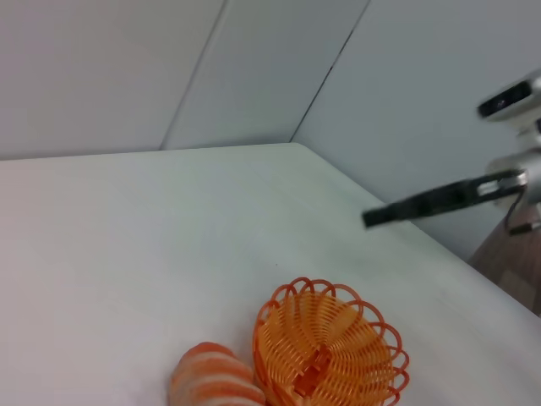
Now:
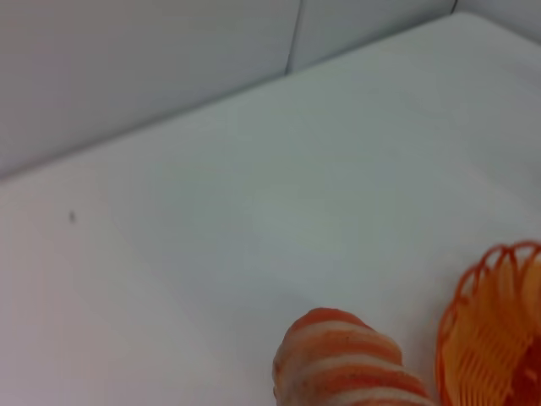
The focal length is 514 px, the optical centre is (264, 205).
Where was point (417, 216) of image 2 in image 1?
[250, 261]
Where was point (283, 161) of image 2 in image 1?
[153, 205]
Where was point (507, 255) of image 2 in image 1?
[308, 286]
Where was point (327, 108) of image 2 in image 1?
[191, 179]
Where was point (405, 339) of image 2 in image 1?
[232, 334]
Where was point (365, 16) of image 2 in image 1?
[228, 123]
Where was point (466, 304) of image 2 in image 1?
[277, 307]
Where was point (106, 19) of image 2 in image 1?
[40, 61]
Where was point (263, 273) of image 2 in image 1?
[130, 274]
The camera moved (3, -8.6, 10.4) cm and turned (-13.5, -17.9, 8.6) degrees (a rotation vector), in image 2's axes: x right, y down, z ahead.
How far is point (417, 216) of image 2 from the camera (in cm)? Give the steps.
Same point in image 1: (250, 261)
Lens distortion: small
Without the rotation = (250, 261) rotated by (13.5, 17.9, -8.6) degrees = (415, 127)
Parallax in y = 127 - 216 = -89 px
Pixels from centre = 127 - 205 = -78 px
Depth = (focal length * move down - pixels from centre * move ahead) / parallax = (514 * (-8.6) - (-78) * 10.4) / (-89) = (-4420.4 - (-811.2)) / (-89) = -3609.2 / (-89) = 40.6 cm
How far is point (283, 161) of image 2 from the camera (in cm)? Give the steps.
Same point in image 1: (153, 205)
Lens distortion: small
Without the rotation = (153, 205) rotated by (13.5, 17.9, -8.6) degrees = (307, 87)
Parallax in y = 87 - 161 = -74 px
Pixels from centre = 87 - 205 = -118 px
Depth = (focal length * move down - pixels from centre * move ahead) / parallax = (514 * (-8.6) - (-118) * 10.4) / (-74) = (-4420.4 - (-1227.2)) / (-74) = -3193.2 / (-74) = 43.2 cm
